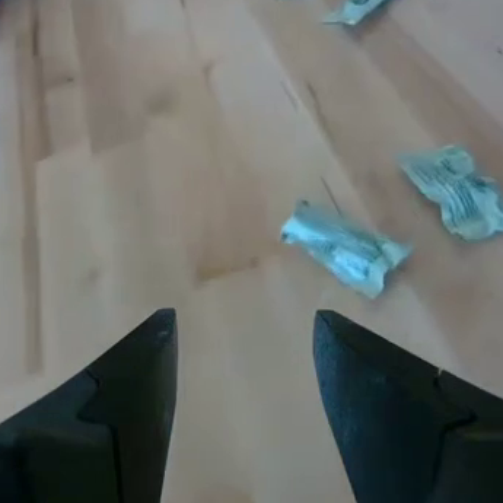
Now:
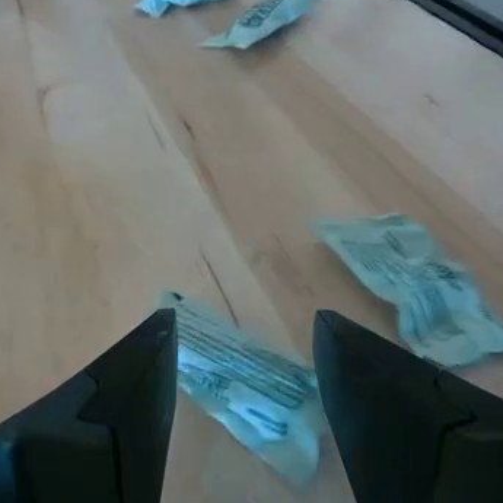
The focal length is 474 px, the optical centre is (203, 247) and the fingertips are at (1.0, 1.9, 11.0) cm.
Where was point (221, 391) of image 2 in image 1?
[332, 252]
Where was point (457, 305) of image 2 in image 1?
[481, 202]
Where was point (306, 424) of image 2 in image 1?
[378, 269]
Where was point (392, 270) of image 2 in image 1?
[441, 183]
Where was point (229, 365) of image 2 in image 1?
[336, 238]
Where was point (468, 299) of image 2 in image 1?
[490, 198]
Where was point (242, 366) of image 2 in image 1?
[343, 239]
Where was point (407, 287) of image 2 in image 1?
[449, 193]
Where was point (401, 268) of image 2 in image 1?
[447, 182]
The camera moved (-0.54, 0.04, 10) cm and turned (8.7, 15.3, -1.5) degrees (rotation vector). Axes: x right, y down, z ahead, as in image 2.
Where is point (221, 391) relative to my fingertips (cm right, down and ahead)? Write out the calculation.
Same point in image 1: (332, 252)
Lens distortion: small
Corrected for the turn = (332, 252) rotated by (-8.7, -15.3, 1.5) degrees = (202, 325)
Shift in y = 325 - 391 = -66 px
Pixels from centre = 325 - 247 = 78 px
Depth = (focal length × move down - pixels from centre × move ahead) / shift = (474 × 0.04 - 78 × 10) / (-66) = (18.96 - 780) / (-66) = -761.04 / (-66) = 11.5 cm
Right of the camera = (x - centre x) × depth / focal length = (221 - 203) × 11.5 / 474 = 0.4 cm
Down from the camera = (y - centre y) × depth / focal length = (391 - 247) × 11.5 / 474 = 3.5 cm
From the fingertips = (right, down, depth) - fingertips = (0.4, 3.5, 11.5) - (1.0, 1.9, 11.0) = (-0.6, 1.6, 0.5) cm
Between the fingers? maybe
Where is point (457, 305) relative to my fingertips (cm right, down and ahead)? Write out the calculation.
Same point in image 1: (481, 202)
Lens distortion: small
Corrected for the turn = (481, 202) rotated by (-8.7, -15.3, 1.5) degrees = (330, 280)
Shift in x = 330 - 457 = -127 px
Pixels from centre = 330 - 203 = 127 px
Depth = (focal length × move right - pixels from centre × move ahead) / shift = (474 × (-0.54) - 127 × 10) / (-127) = (-255.96 - 1270) / (-127) = -1525.96 / (-127) = 12.0 cm
Right of the camera = (x - centre x) × depth / focal length = (457 - 203) × 12.0 / 474 = 6.4 cm
Down from the camera = (y - centre y) × depth / focal length = (305 - 247) × 12.0 / 474 = 1.5 cm
From the fingertips = (right, down, depth) - fingertips = (6.4, 1.5, 12.0) - (1.0, 1.9, 11.0) = (5.4, -0.4, 1.0) cm
Between the fingers? no
